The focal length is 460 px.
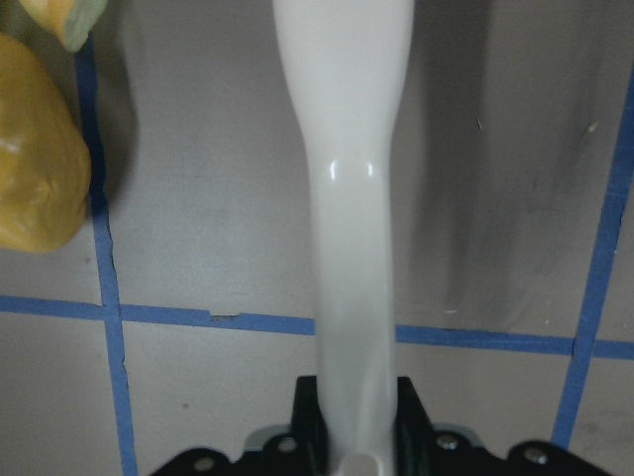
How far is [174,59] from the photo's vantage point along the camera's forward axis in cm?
20.5

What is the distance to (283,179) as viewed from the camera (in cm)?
21.7

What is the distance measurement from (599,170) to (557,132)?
1.02 inches

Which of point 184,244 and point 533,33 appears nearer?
point 533,33

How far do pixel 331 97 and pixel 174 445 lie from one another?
236 millimetres

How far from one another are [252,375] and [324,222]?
152 millimetres

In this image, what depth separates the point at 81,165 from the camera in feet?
0.659

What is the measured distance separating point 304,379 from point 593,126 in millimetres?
161

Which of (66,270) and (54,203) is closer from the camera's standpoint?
(54,203)

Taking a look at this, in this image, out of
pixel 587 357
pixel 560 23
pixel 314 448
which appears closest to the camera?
pixel 314 448

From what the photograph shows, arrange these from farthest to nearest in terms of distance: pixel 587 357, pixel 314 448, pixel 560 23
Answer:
pixel 587 357
pixel 560 23
pixel 314 448

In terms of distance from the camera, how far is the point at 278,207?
221mm

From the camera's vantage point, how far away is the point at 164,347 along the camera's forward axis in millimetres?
253

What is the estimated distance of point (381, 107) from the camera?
127mm

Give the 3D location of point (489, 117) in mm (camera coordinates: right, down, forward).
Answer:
(74, -53, 199)

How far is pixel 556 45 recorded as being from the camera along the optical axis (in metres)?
0.188

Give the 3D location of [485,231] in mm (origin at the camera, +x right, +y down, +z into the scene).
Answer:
(78, -4, 215)

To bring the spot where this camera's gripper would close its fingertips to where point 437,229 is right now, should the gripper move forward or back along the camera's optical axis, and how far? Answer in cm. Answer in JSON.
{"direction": "forward", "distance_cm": 5.6}

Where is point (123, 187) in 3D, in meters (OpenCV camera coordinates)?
(-0.096, -0.026, 0.227)

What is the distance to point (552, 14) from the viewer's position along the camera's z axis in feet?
0.605

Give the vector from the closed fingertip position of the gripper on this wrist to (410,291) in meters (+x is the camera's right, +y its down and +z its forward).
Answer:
(0.033, -0.032, 0.067)

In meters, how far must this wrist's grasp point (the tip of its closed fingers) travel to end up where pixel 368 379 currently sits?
0.037

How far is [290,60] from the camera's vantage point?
12.9 cm

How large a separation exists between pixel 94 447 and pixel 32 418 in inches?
1.64

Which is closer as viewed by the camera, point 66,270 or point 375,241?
point 375,241

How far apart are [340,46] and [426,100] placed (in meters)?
0.087

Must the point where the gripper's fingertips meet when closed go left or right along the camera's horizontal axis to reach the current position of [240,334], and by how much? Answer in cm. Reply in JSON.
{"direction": "left", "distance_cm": 5.4}
